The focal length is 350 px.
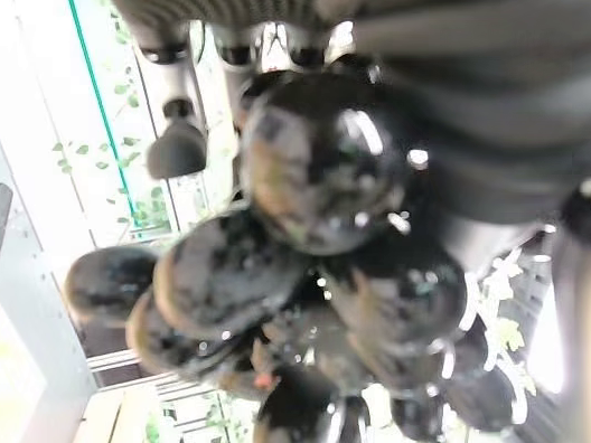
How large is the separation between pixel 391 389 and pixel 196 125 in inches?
4.78

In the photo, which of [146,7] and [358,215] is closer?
[358,215]

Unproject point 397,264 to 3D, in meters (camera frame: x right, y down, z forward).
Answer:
(0.019, 0.008, 0.066)

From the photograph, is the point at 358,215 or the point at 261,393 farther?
the point at 261,393

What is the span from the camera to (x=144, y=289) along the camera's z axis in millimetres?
90

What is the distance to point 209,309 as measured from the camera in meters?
0.07

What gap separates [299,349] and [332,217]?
46 millimetres

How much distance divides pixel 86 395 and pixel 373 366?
0.82 metres

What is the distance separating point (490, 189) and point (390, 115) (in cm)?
2.2

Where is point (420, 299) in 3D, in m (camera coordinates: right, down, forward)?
(0.022, 0.014, 0.062)

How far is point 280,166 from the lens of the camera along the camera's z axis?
0.06 m

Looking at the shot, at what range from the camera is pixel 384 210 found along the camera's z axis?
6.5cm

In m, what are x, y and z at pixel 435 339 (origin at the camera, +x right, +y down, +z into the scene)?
(0.027, 0.022, 0.065)

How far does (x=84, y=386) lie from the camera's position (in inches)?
26.94

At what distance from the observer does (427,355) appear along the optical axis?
69 mm

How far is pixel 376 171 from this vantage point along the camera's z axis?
6.2 centimetres

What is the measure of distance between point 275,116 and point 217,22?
0.136ft

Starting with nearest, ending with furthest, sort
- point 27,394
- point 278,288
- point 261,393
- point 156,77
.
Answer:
point 278,288, point 261,393, point 156,77, point 27,394

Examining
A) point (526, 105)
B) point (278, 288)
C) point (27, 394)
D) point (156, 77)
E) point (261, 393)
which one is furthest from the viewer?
point (27, 394)

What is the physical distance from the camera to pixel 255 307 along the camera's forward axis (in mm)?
71

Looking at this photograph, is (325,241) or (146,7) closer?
(325,241)

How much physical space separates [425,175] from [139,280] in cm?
7.4

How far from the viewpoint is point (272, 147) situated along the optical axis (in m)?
0.06
